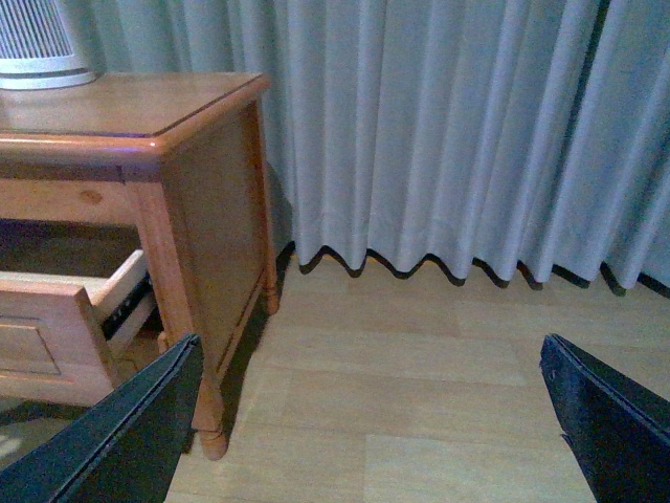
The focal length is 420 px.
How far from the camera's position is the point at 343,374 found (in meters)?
0.800

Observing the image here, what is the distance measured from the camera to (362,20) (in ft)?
2.508

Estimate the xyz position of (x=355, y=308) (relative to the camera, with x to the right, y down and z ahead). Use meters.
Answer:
(0.046, 0.120, 0.967)

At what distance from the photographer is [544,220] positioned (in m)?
0.974

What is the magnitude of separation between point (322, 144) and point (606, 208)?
65.2 cm

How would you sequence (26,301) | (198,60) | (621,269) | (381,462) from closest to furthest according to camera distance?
(26,301) < (381,462) < (198,60) < (621,269)

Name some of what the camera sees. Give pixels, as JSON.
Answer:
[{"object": "nightstand", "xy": [210, 209]}]

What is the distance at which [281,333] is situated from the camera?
896 millimetres

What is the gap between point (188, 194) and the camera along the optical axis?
455mm

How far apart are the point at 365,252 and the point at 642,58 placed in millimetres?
680

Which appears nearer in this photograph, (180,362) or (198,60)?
(180,362)

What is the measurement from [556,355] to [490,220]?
0.972 metres

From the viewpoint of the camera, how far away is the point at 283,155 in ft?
3.093

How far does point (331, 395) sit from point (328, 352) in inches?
4.34

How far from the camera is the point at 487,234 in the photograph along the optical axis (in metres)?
1.026

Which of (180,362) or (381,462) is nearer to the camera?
(180,362)

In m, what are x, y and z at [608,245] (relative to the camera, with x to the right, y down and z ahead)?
(0.662, -0.026, 1.000)

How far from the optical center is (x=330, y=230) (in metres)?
1.040
